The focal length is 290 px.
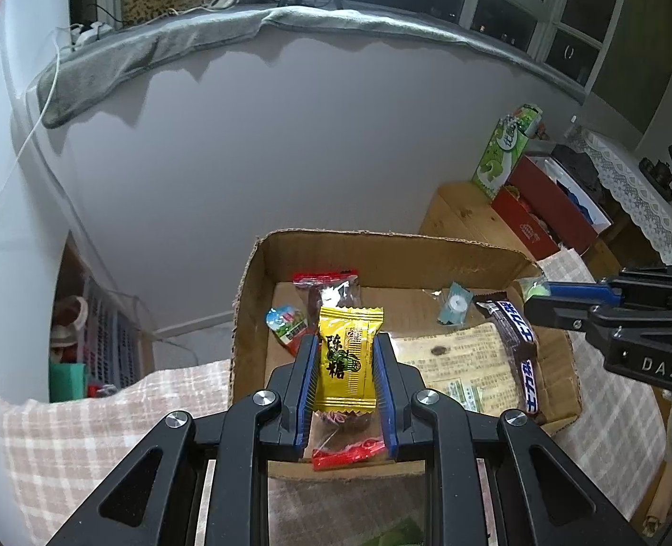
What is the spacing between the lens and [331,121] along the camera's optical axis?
1.684 feet

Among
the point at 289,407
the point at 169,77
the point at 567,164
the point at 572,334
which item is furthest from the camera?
the point at 567,164

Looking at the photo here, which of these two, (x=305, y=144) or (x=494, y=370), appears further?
(x=305, y=144)

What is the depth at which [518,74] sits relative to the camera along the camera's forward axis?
52.3 cm

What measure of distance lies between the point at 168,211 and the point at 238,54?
33.9 cm

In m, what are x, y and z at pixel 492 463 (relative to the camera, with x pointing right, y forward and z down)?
(0.044, 0.061, 0.055)

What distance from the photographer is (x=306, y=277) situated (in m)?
0.244

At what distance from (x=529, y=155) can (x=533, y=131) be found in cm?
7.1

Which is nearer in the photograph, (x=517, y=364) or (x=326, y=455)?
(x=326, y=455)

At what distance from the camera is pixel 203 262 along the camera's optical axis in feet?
2.243

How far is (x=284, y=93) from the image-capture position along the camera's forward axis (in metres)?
0.433

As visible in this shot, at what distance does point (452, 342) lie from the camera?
203mm

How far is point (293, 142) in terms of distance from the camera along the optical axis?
52.3 centimetres

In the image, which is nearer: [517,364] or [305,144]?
[517,364]

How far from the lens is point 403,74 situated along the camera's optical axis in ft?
1.540

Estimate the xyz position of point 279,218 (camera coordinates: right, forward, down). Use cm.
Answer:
(-13.5, 67.6, -12.8)

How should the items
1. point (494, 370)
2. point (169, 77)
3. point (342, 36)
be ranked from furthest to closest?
point (342, 36) → point (169, 77) → point (494, 370)

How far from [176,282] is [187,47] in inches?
22.60

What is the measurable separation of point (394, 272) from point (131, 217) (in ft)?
1.787

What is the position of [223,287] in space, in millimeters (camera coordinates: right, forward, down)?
(-324, 796, 42)

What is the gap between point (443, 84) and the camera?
51.2 centimetres

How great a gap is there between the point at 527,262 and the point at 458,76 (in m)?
0.510

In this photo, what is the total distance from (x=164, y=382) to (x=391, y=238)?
8.68 inches
